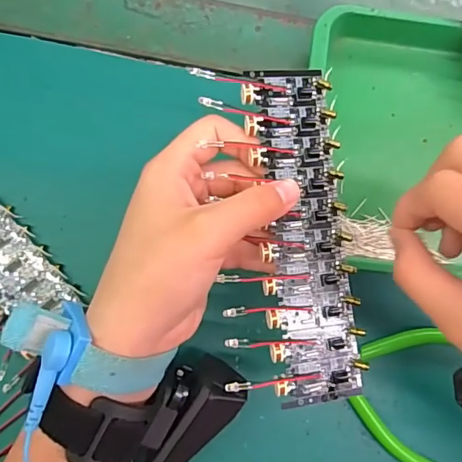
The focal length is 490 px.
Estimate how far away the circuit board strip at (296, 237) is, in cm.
23.4
